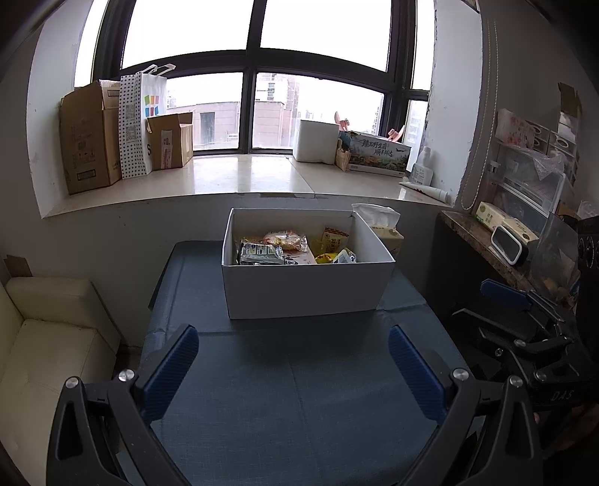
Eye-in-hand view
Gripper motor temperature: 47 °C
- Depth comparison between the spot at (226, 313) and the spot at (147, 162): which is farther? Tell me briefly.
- The spot at (147, 162).
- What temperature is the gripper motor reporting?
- 47 °C
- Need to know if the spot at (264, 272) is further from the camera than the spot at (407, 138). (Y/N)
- N
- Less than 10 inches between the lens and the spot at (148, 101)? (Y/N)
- N
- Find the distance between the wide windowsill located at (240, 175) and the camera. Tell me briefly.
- Depth: 26.0 inches.
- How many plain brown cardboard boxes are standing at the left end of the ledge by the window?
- There are two brown cardboard boxes there.
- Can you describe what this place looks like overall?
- It is an indoor corner with a large dark-framed window and a broad ledge holding boxes, a bag and other items. Below it is a table covered in a dark blue-grey cloth, with an open white box of packaged items on top. A cream-colored seat is on the left, clear plastic drawers are on the right, and black gripper parts with blue pads reach in from the bottom.
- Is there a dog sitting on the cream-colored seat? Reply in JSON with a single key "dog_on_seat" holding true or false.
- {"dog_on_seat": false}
